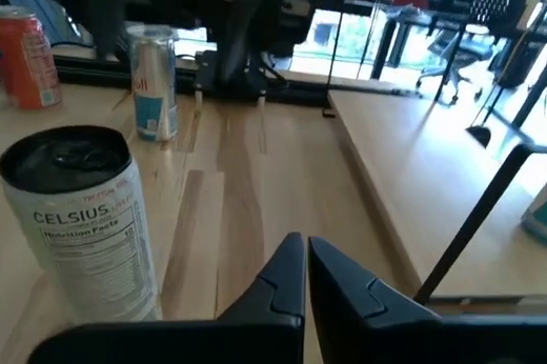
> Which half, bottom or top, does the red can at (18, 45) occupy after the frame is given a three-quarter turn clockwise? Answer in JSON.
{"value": "bottom"}
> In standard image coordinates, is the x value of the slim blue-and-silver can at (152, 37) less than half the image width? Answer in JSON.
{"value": "yes"}
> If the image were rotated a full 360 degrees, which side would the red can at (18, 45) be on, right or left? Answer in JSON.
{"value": "left"}
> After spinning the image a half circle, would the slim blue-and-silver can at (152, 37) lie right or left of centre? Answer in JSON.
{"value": "right"}
